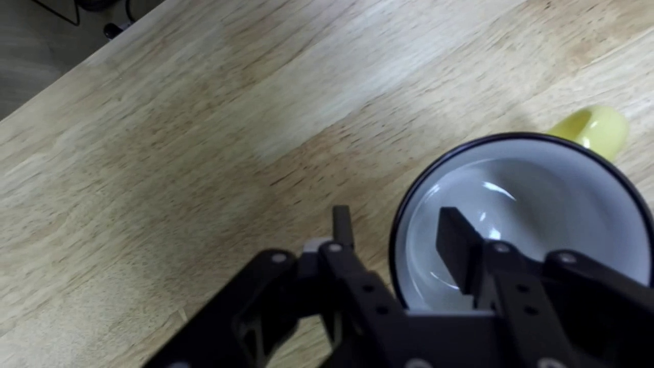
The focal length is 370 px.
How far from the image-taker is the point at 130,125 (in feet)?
0.860

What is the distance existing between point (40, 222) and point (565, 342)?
324 millimetres

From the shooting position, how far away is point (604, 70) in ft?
0.711

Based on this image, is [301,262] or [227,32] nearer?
[301,262]

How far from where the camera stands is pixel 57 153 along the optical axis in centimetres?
27.1

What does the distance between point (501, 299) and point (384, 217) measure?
0.142 meters

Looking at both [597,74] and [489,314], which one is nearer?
[489,314]

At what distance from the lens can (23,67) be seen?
1041mm

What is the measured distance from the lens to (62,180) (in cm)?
27.0

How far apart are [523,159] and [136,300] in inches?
10.02

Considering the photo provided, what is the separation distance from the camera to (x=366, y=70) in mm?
237

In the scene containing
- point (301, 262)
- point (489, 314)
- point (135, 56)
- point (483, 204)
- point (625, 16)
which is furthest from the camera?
point (135, 56)

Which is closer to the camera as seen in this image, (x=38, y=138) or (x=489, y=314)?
(x=489, y=314)

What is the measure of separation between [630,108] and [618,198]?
11.3cm

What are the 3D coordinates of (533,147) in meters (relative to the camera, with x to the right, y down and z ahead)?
(0.077, -0.014, 0.142)

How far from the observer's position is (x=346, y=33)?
24.0cm

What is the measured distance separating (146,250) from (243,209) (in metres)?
0.076

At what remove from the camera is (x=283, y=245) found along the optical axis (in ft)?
0.800

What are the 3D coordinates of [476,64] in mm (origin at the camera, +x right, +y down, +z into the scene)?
(90, -74, 227)

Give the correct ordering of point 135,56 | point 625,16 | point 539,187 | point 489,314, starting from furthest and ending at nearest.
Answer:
point 135,56 → point 625,16 → point 539,187 → point 489,314

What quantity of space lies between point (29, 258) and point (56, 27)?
1.033m

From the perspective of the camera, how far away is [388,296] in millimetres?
93

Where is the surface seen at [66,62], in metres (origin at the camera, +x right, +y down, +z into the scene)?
(-0.711, -0.335, 1.017)
